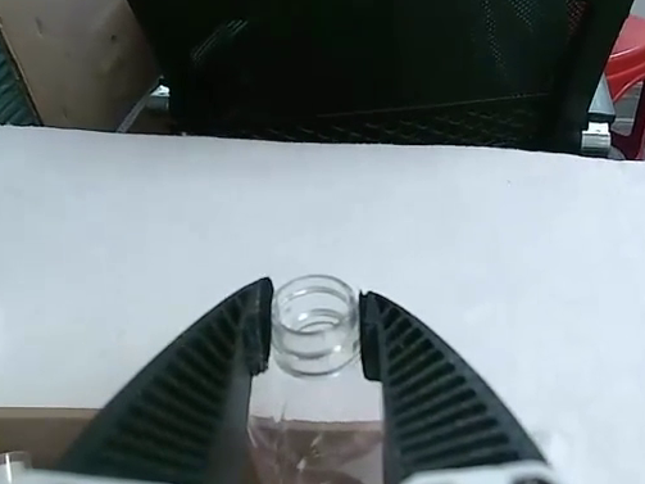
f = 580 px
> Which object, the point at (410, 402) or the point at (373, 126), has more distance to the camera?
The point at (373, 126) is deeper.
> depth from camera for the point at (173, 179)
Its depth is about 429 mm.
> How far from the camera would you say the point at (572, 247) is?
The depth is 345 mm.
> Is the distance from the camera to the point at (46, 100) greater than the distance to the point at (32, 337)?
Yes.
